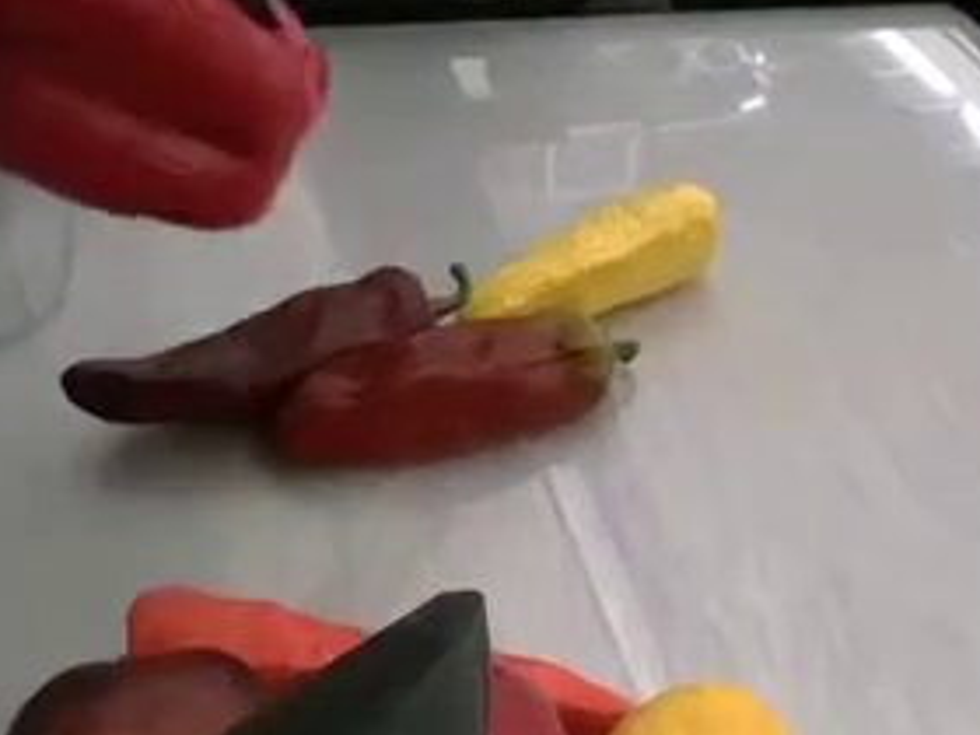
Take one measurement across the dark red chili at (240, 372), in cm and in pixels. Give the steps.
Real size ≈ 13.4 cm
Edge pixels: (99, 418), (462, 302)
Size in pixels = sqrt((462 - 99)^2 + (418 - 302)^2) = 381 px
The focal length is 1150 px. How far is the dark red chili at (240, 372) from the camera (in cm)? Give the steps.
Depth = focal length * real size / size in pixels = 1150 * 13.4 / 381 = 40.4 cm
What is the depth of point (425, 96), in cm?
60.1
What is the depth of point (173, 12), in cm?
23.0
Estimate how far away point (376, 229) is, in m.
0.510
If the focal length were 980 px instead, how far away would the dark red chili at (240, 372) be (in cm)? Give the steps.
Depth = focal length * real size / size in pixels = 980 * 13.4 / 381 = 34.5 cm
